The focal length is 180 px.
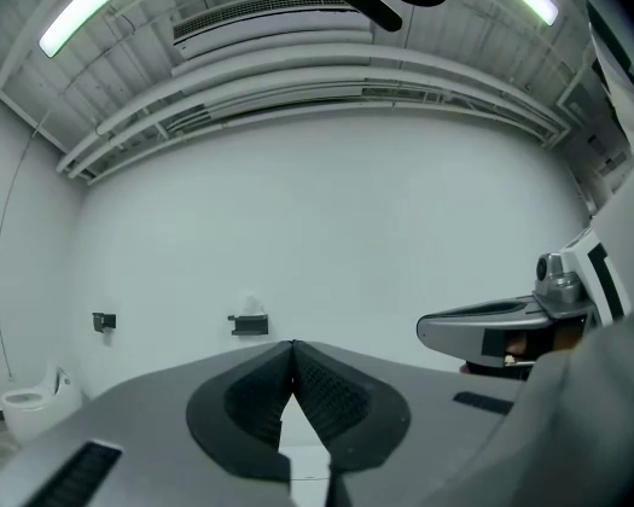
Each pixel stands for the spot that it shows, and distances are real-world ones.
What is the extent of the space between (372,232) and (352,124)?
89.3 centimetres

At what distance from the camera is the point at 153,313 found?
80.0cm

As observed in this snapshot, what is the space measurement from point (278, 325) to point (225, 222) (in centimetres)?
65.1

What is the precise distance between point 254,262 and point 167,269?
0.576 m

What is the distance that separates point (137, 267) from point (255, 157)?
112.0 cm

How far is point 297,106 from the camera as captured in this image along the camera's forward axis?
1.164 metres

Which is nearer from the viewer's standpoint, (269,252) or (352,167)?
(269,252)

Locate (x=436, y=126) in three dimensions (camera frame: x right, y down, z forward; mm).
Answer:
(1064, -1084, 1273)

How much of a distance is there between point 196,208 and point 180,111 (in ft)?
2.638

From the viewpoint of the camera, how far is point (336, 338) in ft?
2.647

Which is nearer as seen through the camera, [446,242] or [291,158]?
[446,242]

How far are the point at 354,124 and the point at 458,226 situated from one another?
100.7 centimetres

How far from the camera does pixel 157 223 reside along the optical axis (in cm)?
96.6

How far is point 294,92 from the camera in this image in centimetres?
110.9

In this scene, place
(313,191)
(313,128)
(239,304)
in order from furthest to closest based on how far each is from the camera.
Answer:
(313,128) > (313,191) > (239,304)

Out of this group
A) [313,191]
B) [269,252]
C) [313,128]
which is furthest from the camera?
[313,128]

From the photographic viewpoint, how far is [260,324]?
81.1 cm

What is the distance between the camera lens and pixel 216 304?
0.835 metres

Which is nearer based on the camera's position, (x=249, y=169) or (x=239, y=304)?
(x=239, y=304)

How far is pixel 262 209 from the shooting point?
39.06 inches

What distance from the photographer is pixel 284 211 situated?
98.8 cm

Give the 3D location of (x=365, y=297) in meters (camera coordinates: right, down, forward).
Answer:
(0.234, 0.211, 0.863)

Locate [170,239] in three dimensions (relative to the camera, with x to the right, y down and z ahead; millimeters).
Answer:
(-918, -91, 932)
